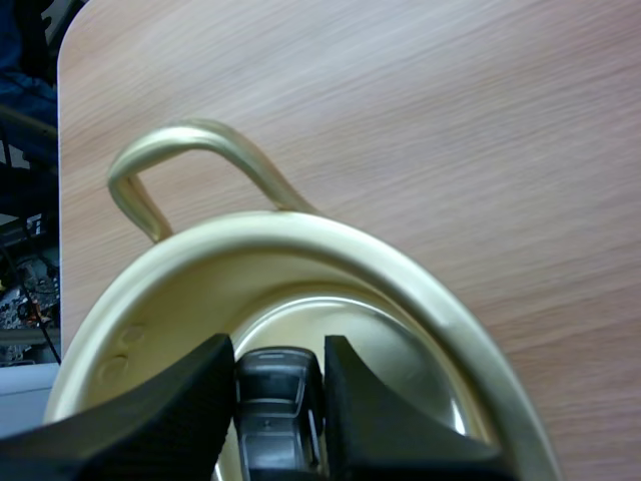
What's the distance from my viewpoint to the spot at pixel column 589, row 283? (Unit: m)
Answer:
0.139 metres.
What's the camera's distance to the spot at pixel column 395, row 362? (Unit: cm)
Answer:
15.5 centimetres.
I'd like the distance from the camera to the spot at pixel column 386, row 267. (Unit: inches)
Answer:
4.1 inches.
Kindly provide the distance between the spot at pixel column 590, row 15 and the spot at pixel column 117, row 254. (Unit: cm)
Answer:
26.5 centimetres.
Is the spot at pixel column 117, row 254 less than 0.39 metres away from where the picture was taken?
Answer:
Yes.
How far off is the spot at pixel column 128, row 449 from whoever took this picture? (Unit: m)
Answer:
0.056 metres.
